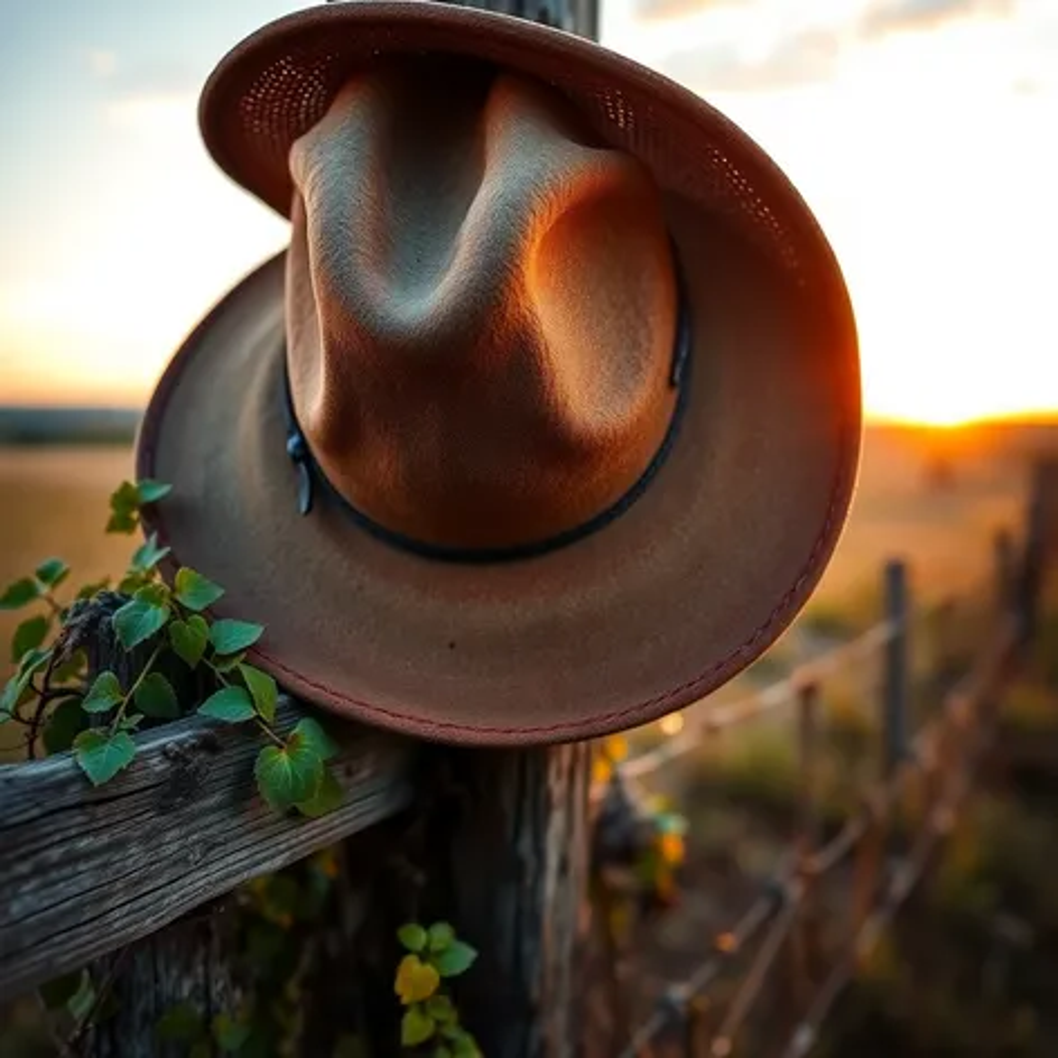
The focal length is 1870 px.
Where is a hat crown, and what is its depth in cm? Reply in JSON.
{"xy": [476, 310], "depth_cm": 70.8}
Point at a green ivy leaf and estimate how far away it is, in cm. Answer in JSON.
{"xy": [288, 774], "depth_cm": 72.7}
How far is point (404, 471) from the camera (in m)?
0.75
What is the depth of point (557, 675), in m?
0.78
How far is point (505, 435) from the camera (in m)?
0.74
